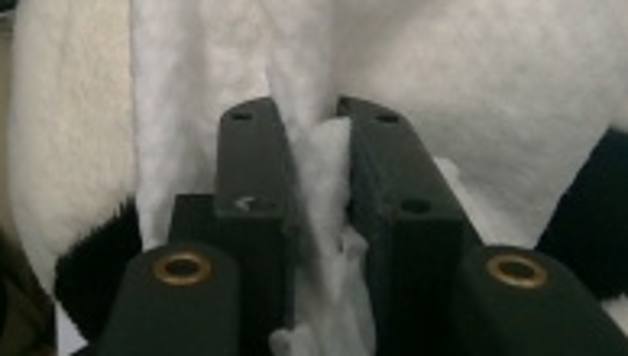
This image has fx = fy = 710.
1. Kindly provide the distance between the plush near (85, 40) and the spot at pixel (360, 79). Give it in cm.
5cm
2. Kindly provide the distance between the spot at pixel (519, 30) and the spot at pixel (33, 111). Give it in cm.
9cm
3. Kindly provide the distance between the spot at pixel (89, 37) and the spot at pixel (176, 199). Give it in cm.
5cm
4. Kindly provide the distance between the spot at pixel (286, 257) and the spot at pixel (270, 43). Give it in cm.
4cm
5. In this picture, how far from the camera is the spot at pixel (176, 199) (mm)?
89mm
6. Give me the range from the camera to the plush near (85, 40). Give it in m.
0.13m
